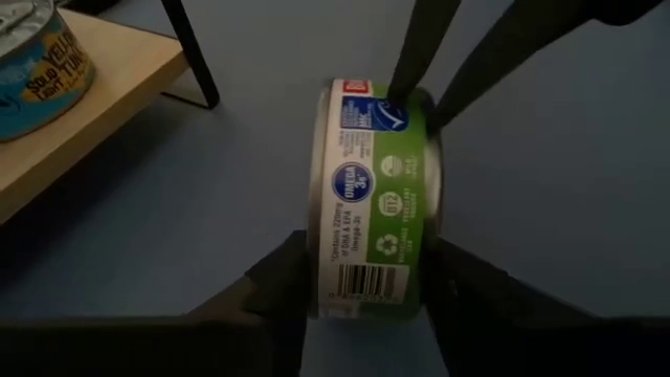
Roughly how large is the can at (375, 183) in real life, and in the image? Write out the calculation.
True size ≈ 6.8 cm
Edge pixels: (368, 317), (381, 85)
Apparent size = √((381 − 368)² + (317 − 85)²) = 232 px
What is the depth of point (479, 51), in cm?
8.4
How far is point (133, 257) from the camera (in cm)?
16.8
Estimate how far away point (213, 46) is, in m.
0.28
